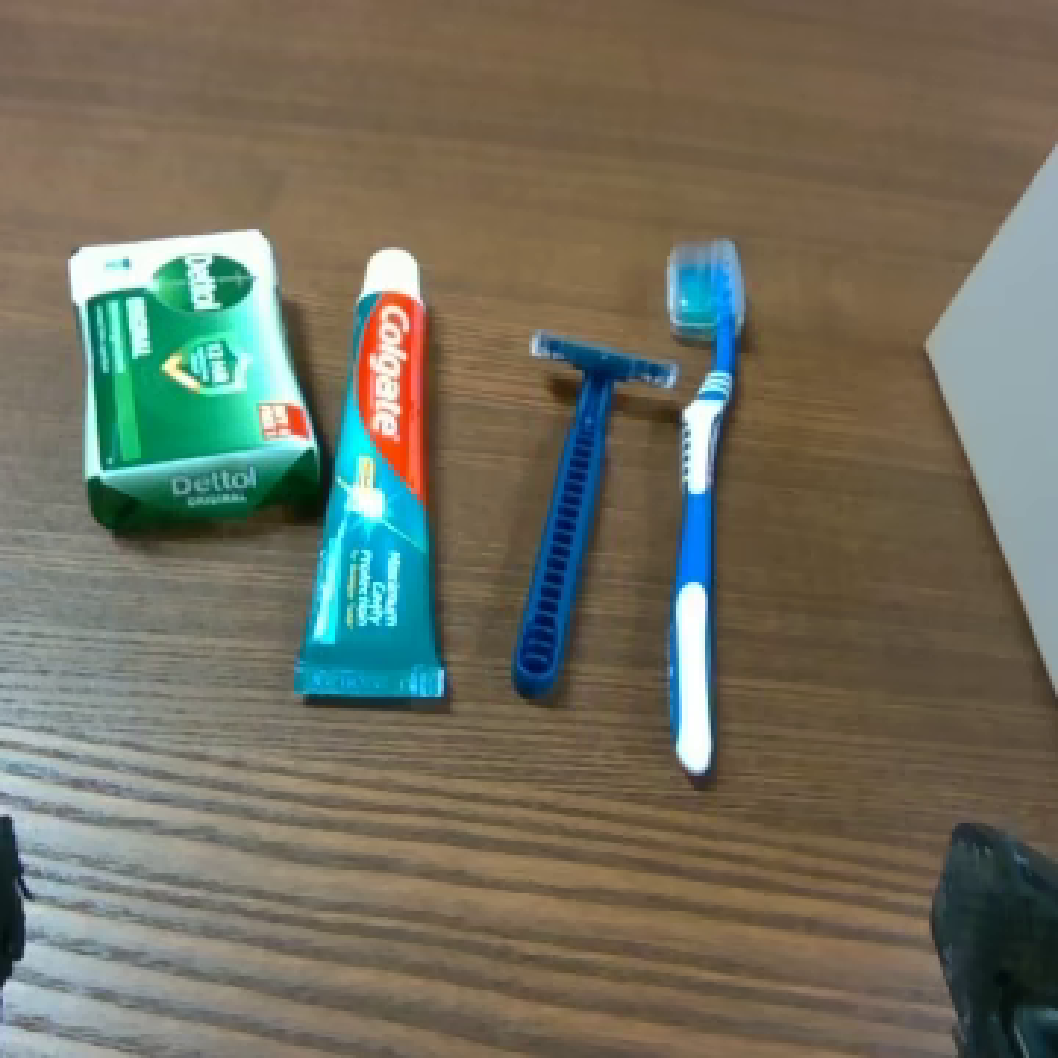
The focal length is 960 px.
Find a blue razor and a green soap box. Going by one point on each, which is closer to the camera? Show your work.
Blue razor: pixel (609, 365), depth ≈ 28.4 cm
Green soap box: pixel (198, 421), depth ≈ 23.6 cm
Depths: 23.6 < 28.4
Closer to the camera: green soap box
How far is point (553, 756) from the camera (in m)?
0.22
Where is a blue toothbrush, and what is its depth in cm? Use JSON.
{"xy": [700, 268], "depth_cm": 32.2}
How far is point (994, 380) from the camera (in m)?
0.28
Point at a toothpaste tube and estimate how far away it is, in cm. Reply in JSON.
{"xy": [368, 656], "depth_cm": 22.4}
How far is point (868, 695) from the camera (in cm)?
24.3
